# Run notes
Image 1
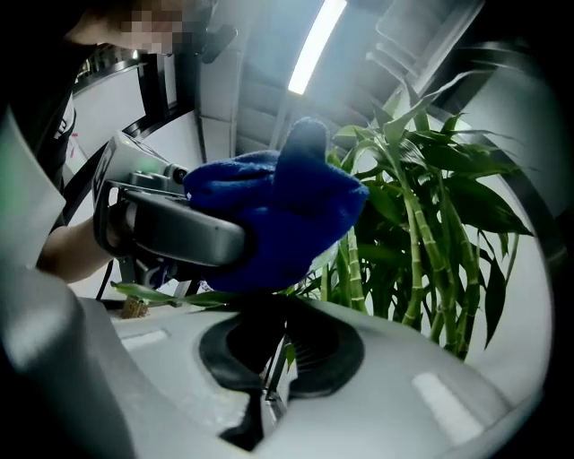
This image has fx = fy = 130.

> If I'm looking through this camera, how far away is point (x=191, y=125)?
5.5 feet
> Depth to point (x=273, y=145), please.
6.6 feet
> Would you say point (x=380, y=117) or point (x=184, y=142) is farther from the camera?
point (x=184, y=142)
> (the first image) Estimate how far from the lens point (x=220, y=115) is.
4.9 feet
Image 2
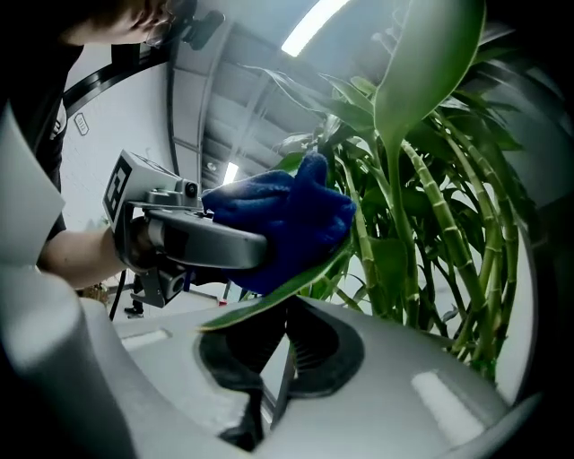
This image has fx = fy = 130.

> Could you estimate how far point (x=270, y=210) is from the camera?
0.3 feet
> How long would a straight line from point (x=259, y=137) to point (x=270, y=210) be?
8.3 feet
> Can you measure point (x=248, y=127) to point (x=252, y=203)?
8.2 feet
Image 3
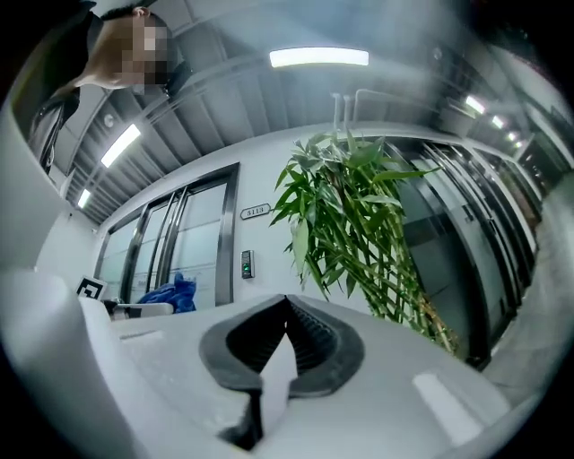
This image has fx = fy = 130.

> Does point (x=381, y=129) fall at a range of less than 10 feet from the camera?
yes
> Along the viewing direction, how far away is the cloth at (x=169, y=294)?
0.6 feet
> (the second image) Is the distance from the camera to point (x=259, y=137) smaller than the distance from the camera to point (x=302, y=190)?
no
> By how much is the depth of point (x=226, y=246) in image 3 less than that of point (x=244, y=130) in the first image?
3.1 feet
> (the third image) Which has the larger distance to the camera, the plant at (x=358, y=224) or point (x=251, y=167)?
point (x=251, y=167)
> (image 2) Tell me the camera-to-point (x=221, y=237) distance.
0.3 feet
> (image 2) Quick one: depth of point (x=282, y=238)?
0.3 feet
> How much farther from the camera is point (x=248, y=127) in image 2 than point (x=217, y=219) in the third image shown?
2.2 feet
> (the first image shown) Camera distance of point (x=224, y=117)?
5.0 feet
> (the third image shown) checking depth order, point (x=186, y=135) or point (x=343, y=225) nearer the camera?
point (x=343, y=225)
